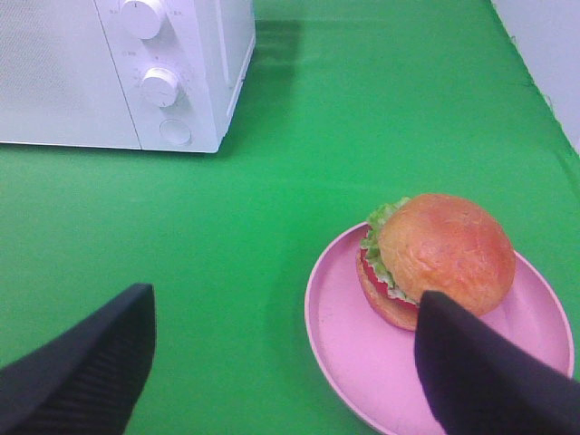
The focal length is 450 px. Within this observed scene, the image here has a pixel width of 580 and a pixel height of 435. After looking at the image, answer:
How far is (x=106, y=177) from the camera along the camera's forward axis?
53.4cm

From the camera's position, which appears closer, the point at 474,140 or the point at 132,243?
the point at 132,243

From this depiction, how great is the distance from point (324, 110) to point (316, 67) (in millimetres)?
112

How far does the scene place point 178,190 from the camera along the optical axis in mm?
514

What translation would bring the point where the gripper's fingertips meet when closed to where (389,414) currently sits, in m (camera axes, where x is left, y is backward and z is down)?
(-0.071, -0.210, 0.123)

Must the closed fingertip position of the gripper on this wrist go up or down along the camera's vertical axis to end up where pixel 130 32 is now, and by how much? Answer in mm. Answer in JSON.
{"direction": "up", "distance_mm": 186}

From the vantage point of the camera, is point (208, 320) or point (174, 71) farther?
point (174, 71)

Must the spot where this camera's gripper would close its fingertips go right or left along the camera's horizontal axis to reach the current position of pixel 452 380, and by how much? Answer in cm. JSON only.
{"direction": "right", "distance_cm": 3.6}

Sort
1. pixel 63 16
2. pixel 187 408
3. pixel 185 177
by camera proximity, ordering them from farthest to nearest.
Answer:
pixel 185 177
pixel 63 16
pixel 187 408

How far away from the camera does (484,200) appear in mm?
486

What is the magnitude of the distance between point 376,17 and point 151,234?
0.569 metres

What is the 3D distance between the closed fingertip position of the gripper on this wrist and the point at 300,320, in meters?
0.283

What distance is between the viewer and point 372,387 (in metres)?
0.344

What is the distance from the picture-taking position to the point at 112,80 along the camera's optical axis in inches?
18.92

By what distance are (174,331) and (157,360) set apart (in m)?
0.027

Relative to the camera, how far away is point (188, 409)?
0.347 m

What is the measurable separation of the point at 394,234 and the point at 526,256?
170 mm

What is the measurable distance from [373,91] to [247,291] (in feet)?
1.185

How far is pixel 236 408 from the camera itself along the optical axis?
34.6 cm

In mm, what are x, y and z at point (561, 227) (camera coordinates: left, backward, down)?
(-271, -458, 27)

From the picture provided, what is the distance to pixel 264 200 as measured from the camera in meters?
0.498

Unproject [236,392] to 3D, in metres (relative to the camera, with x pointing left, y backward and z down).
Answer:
(0.042, -0.354, 0.149)

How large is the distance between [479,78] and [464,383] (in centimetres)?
64.2

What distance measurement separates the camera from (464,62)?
68.6 centimetres

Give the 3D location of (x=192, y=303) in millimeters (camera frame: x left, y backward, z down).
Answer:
(88, -411, 93)

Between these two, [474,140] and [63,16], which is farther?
[474,140]

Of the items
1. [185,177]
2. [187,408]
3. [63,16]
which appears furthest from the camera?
[185,177]
